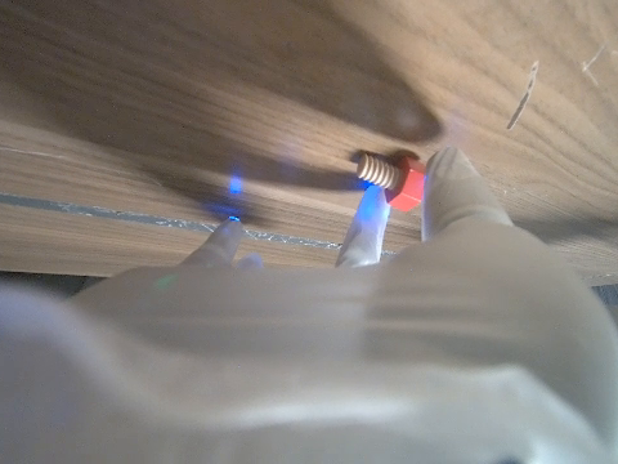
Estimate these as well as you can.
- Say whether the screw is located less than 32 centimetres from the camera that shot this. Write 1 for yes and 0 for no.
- 1
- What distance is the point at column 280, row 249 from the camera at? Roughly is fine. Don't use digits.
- thirty-one centimetres
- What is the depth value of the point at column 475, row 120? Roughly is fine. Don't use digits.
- thirteen centimetres
